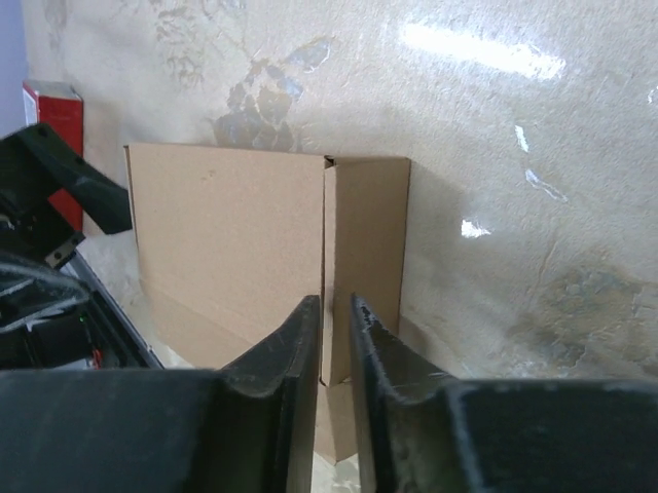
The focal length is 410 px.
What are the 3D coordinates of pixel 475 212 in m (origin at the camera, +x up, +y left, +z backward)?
(0.016, -0.056, -0.162)

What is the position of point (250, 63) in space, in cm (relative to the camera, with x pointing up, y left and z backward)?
(11.3, 5.2, -23.9)

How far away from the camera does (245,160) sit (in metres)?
0.174

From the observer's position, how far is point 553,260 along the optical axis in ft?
0.478

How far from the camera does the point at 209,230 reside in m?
0.205

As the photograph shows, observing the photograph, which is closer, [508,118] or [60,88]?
[508,118]

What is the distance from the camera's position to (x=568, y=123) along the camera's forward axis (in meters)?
0.135

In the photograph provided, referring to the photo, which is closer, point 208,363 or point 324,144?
point 324,144

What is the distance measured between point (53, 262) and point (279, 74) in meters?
0.244

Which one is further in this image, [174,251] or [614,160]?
[174,251]

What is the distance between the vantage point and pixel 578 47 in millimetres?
129

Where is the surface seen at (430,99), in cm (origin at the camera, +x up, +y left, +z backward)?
(6.4, -3.8, -16.7)

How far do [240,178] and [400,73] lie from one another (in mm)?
83

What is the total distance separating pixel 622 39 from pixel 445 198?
3.00 inches

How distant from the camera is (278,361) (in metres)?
0.084

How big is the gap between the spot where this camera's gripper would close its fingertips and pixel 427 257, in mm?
55

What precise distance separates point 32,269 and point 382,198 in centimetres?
22.7

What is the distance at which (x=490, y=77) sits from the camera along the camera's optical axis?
5.84 inches

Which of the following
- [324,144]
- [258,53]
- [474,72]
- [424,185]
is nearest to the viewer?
[474,72]

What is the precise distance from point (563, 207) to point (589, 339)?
4.8cm

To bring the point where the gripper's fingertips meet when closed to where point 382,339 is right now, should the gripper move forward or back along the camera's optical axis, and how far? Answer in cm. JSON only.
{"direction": "back", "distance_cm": 5.2}

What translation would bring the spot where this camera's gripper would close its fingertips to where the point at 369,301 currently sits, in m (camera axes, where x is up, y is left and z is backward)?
(-0.003, -0.015, -0.024)

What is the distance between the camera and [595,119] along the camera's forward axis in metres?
0.129

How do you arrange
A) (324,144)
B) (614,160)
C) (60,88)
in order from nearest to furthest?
(614,160)
(324,144)
(60,88)

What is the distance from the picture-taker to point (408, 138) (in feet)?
0.580

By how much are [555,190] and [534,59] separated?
4.6 centimetres

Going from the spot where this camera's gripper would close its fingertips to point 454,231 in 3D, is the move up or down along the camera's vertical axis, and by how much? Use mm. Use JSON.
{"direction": "up", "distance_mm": 27}
